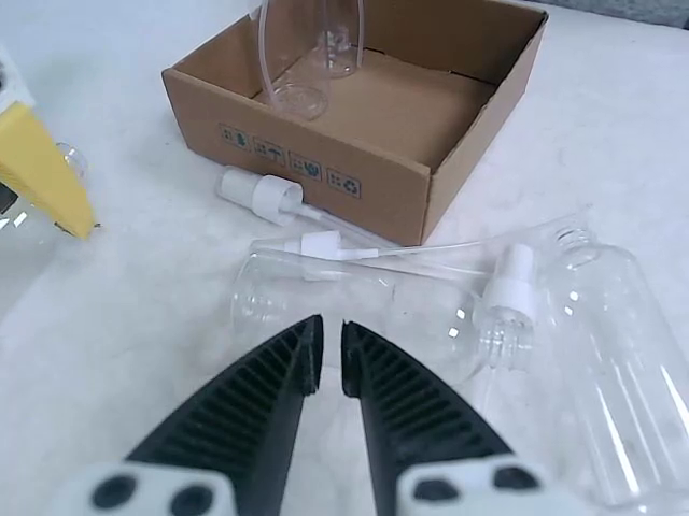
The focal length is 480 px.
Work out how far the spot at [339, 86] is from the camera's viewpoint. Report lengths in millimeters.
~323 mm
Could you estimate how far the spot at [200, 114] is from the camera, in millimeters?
~256 mm
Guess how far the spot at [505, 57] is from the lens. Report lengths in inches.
~12 in
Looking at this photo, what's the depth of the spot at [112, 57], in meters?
~0.35 m
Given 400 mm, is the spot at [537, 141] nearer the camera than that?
yep
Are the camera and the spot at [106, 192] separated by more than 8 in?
yep
